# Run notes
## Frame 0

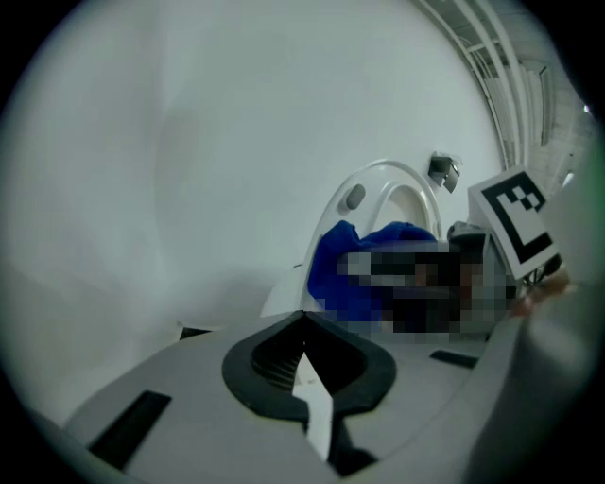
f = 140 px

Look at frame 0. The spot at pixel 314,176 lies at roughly 41 cm from the camera.
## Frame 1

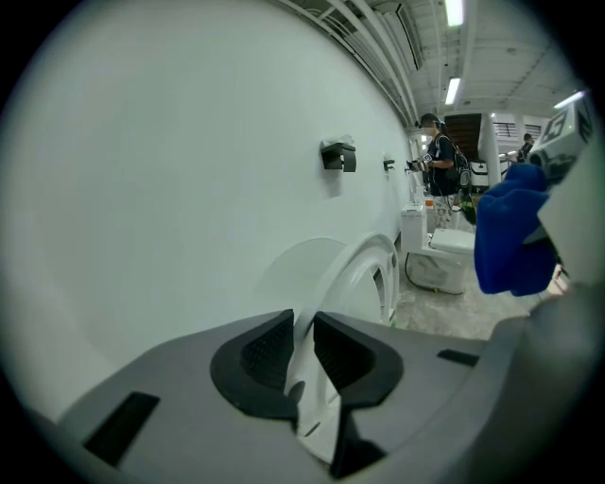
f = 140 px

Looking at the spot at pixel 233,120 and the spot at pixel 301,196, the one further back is the spot at pixel 301,196.
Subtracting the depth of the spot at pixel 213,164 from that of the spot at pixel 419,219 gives 50 cm.
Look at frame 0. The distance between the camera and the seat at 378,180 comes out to 18 cm.
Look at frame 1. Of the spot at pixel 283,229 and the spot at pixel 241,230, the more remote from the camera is the spot at pixel 283,229.
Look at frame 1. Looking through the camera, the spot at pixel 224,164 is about 35 cm away.
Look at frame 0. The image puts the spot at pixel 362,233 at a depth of 19 cm.
